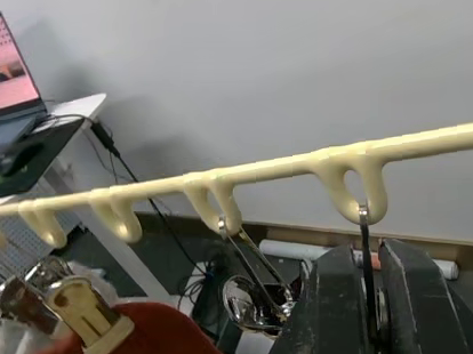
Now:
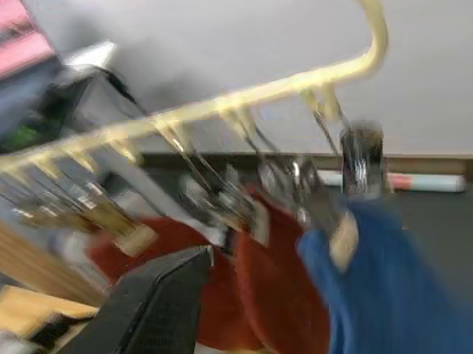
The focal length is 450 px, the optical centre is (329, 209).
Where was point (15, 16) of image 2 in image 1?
[7, 60]
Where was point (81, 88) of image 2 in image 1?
[64, 138]
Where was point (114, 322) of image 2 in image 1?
on the gripper
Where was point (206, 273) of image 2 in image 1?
on the gripper
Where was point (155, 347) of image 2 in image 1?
on the gripper
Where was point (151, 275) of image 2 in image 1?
on the gripper
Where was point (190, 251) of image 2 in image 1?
on the gripper
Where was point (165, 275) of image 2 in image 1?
on the gripper
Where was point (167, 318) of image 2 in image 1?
on the gripper
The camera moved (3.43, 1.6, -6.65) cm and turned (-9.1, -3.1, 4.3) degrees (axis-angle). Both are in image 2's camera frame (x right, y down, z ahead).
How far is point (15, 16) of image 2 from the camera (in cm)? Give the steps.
Same point in image 1: (7, 60)
Lens distortion: too large to triangulate
Depth ≈ 98.4 cm
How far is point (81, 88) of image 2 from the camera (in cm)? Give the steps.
Same point in image 1: (64, 138)
Lens distortion: small
Without the rotation = (64, 138) rotated by (9.1, 3.1, -4.3) degrees = (80, 85)
Shift in y = 85 − 88 = -3 px, too small to triangulate
Depth ≈ 93.4 cm
